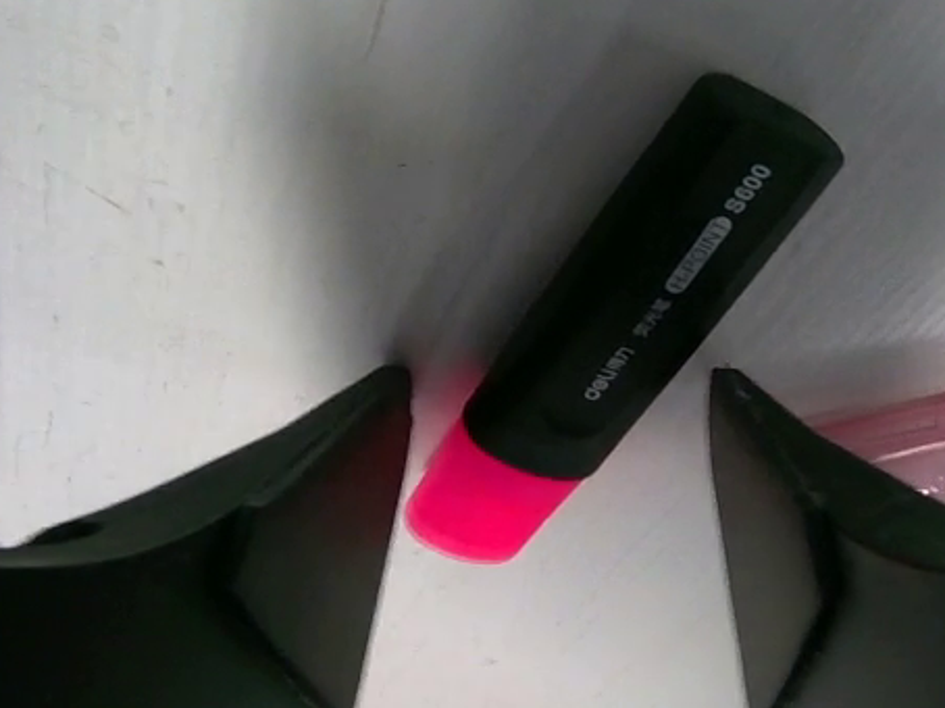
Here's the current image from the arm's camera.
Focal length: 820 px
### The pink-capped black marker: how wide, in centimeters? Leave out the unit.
2.6

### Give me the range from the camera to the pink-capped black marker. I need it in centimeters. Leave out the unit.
10.6

